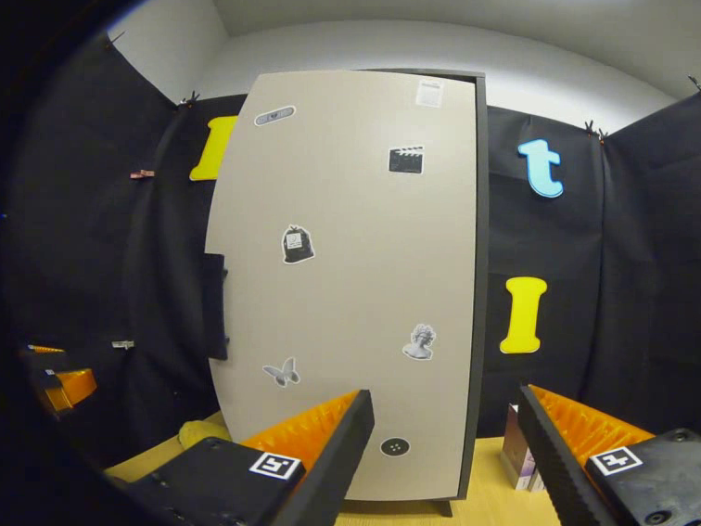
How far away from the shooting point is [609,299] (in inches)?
30.66

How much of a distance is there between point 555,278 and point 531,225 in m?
0.232

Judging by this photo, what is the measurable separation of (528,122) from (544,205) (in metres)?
0.407

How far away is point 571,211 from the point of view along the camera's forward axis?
86.7 centimetres

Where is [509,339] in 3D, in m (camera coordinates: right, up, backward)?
(0.514, -0.301, -0.875)

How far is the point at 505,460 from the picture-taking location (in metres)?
0.513

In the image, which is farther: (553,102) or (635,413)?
(553,102)

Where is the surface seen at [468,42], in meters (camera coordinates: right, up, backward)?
(0.452, 1.225, -1.002)

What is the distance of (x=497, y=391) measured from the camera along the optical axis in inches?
34.24

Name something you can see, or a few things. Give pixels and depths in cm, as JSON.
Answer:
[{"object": "small box", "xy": [516, 460], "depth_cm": 45.0}]

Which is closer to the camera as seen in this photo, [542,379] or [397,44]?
[542,379]

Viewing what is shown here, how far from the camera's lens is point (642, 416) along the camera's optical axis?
478 mm

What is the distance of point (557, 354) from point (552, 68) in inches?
60.42

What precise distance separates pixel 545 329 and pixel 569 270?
0.261 meters

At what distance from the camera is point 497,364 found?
0.876 meters

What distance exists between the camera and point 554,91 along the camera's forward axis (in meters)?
0.931

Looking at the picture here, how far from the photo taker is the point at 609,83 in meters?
0.889

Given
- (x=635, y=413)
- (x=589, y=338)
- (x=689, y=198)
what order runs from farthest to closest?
(x=589, y=338)
(x=635, y=413)
(x=689, y=198)
